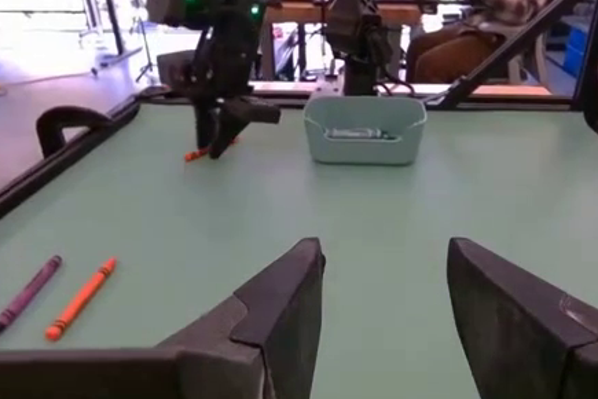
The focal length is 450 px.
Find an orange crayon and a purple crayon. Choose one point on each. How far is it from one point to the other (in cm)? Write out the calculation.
Orange crayon: pixel (81, 300), depth ≈ 32.9 cm
Purple crayon: pixel (24, 297), depth ≈ 32.8 cm
Gap in the image plane ≈ 4.3 cm
Depth gap = 32.9 − 32.8 = 0.1 cm
Total distance = √(gap in the image plane² + depth gap²) = √(4.3² + 0.1²) = 4.3 cm
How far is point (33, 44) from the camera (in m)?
3.693
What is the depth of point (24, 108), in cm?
283.7
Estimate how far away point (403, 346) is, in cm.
30.8
